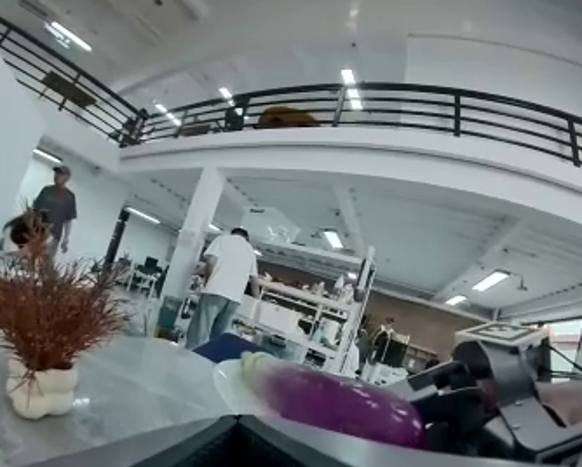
The spot at x=277, y=77 has a depth from the camera of 20.6 feet.
The eggplant @ x=342, y=408 lies at roughly 0.5 feet from the camera.
Seen from the camera, the spot at x=209, y=168 lies at a depth of 11.0 feet.
The camera is separated from the spot at x=248, y=175 by 10.9 feet.
The estimated distance from the eggplant @ x=342, y=408 to the spot at x=277, y=77 is 23.9 feet.
Of the spot at x=309, y=415 and the spot at x=133, y=420, the lower depth value goes to the spot at x=309, y=415.
